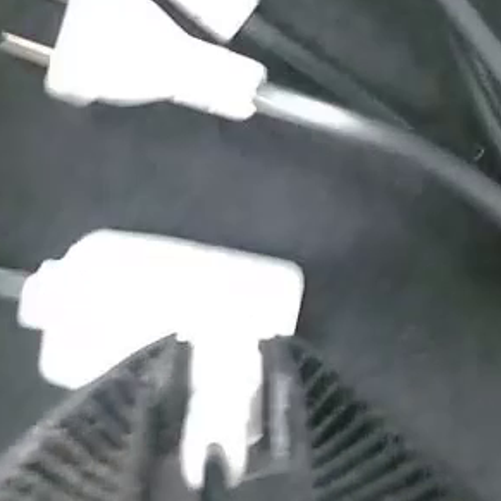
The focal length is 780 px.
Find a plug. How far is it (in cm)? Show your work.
Location: (121, 52)
Edges: (105, 101), (162, 9)
Size in pixels = sqrt((162 - 105)**2 + (101 - 9)**2) = 108 px
Physical size ~ 2.1 cm
Distance from the camera = focal length * physical size / size in pixels = 780 * 2.1 / 108 = 15.2 cm
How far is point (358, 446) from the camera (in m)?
0.10
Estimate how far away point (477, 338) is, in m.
0.18
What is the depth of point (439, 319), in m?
0.18
